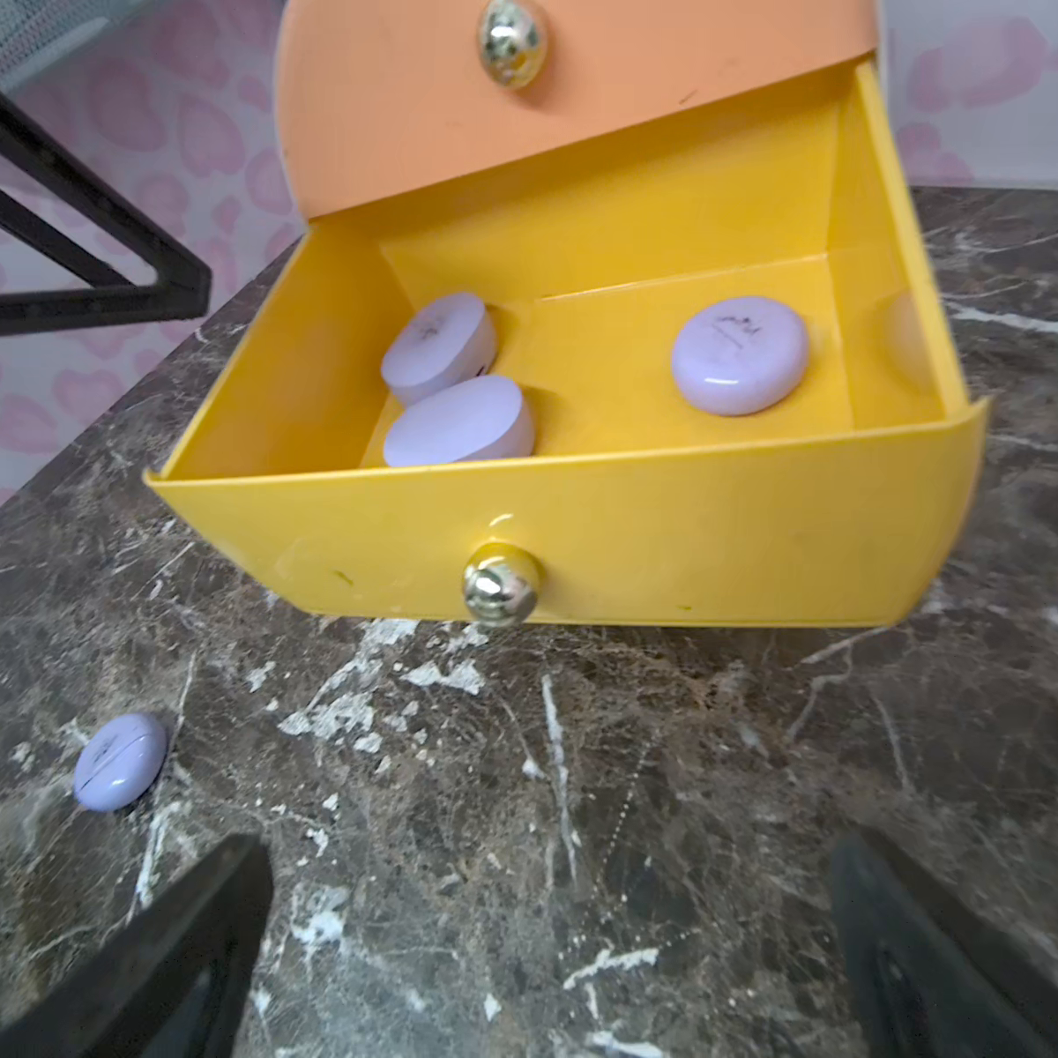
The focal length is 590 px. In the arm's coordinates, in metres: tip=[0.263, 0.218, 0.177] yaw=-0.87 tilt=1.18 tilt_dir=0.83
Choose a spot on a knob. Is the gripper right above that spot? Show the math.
Knob: at (504, 575)
Where the gripper would land: (674, 979)
Gap right in the picture ~ -0.018 m
Gap up in the picture ~ 0.072 m
Picture right, in the arm's axes = (cos(yaw), sin(yaw)) = (cos(-0.87), sin(-0.87)) = (0.645, -0.764)
Picture up, in the arm's axes = (-sin(yaw), cos(yaw)) = (0.764, 0.645)
Move = gap right * picture right + gap up * picture up = -0.018 * (0.645, -0.764) + 0.072 * (0.764, 0.645) = (0.043, 0.060) m
Goal = tip + move = (0.263, 0.218) + (0.043, 0.060) = (0.306, 0.278) m
Distance to move = sqrt(0.043**2 + 0.060**2) = 0.074 m
Lined up (within 0.02 m)? 0.074 >= 0.02, so no
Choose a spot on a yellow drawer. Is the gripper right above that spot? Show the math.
Yellow drawer: at (786, 516)
Where the gripper would land: (674, 979)
Gap right in the picture ~ 0.053 m
Gap up in the picture ~ 0.068 m
Picture right, in the arm's axes = (cos(yaw), sin(yaw)) = (cos(-0.87), sin(-0.87)) = (0.645, -0.764)
Picture up, in the arm's axes = (-sin(yaw), cos(yaw)) = (0.764, 0.645)
Move = gap right * picture right + gap up * picture up = 0.053 * (0.645, -0.764) + 0.068 * (0.764, 0.645) = (0.086, 0.003) m
Goal = tip + move = (0.263, 0.218) + (0.086, 0.003) = (0.349, 0.221) m
Distance to move = sqrt(0.086**2 + 0.003**2) = 0.086 m
Lined up (within 0.02 m)? 0.086 >= 0.02, so no
